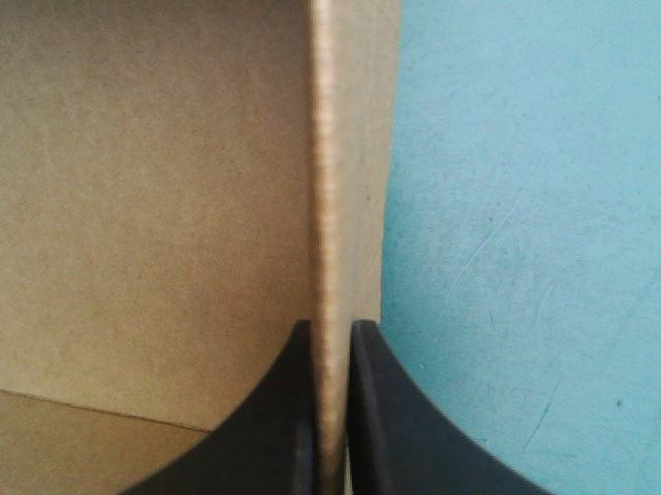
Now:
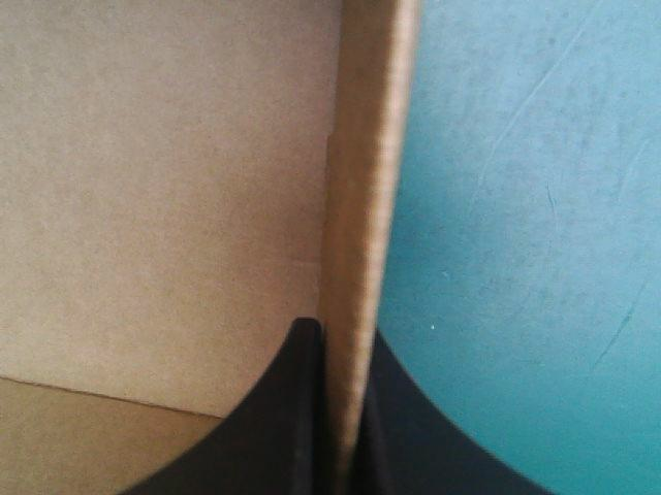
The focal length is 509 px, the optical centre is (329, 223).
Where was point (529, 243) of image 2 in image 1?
[478, 348]
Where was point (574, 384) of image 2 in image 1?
[512, 460]
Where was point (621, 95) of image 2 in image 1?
[534, 256]
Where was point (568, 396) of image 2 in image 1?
hidden
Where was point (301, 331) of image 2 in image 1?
on the gripper
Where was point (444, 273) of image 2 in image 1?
[420, 365]
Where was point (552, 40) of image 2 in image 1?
[490, 219]
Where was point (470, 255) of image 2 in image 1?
[438, 353]
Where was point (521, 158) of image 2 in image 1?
[472, 289]
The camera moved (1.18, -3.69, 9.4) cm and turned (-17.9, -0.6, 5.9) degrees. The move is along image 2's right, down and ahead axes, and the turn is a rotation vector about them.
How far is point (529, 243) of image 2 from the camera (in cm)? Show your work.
Same point in image 1: (478, 348)
Lens distortion: small
Corrected for the turn = (478, 348) rotated by (17.9, 0.6, -5.9) degrees = (484, 171)
Parallax in y = 171 - 243 = -72 px
Pixels from centre = 171 - 223 = -52 px
Depth = (focal length × move down - pixels from centre × move ahead) / parallax = (509 × (-3.69) - (-52) × 9.4) / (-72) = (-1878.21 - (-488.8)) / (-72) = -1389.41 / (-72) = 19.3 cm
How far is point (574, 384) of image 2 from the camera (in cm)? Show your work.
Same point in image 1: (512, 460)
Lens distortion: small
Corrected for the turn = (512, 460) rotated by (17.9, 0.6, -5.9) degrees = (517, 269)
Parallax in y = 269 - 384 = -115 px
Pixels from centre = 269 - 223 = 46 px
Depth = (focal length × move down - pixels from centre × move ahead) / parallax = (509 × (-3.69) - 46 × 9.4) / (-115) = (-1878.21 - 432.4) / (-115) = -2310.61 / (-115) = 20.1 cm
